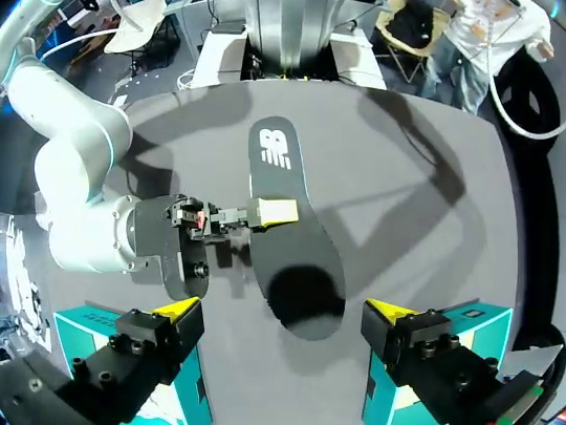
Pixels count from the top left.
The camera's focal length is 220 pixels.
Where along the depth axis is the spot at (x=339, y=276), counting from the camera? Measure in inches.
approximately 8.4 inches
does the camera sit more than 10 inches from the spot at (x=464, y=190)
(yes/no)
yes
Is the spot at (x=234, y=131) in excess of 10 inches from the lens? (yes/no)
yes
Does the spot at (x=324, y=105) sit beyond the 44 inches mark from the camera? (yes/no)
no
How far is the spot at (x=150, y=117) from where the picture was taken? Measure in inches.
approximately 19.7 inches
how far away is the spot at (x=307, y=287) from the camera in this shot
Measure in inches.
approximately 8.4 inches
